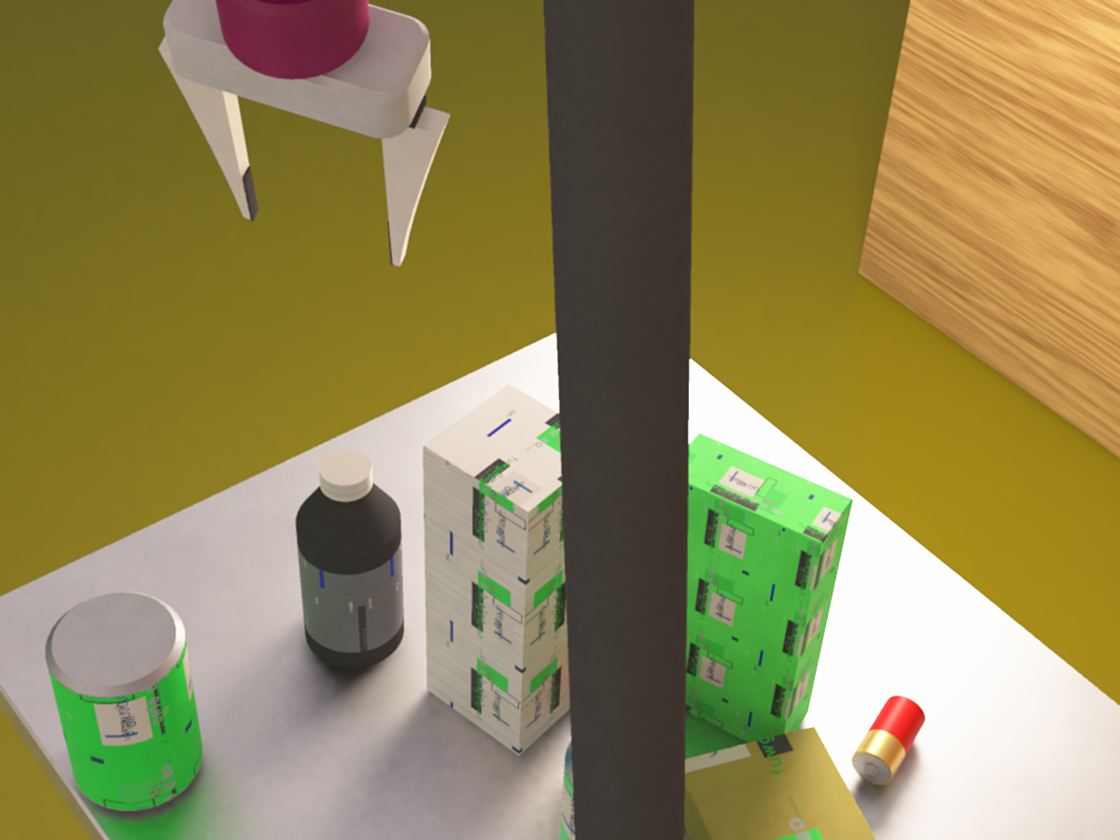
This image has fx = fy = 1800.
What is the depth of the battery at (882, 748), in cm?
110.8
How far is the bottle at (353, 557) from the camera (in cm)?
105.9
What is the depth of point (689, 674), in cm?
106.3
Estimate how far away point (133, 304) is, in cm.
253.4
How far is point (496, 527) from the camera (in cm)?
94.6
